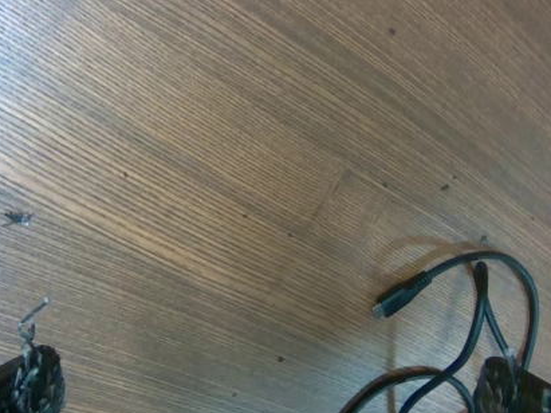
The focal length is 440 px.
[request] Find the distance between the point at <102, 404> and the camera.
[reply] 231 mm
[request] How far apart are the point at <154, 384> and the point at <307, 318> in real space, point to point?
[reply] 97 mm
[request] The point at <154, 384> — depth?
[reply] 239 mm
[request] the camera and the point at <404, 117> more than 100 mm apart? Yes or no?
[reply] yes
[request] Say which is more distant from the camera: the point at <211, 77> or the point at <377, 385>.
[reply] the point at <377, 385>
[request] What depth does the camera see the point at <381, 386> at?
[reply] 294 mm
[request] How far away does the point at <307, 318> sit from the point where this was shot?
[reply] 267 mm
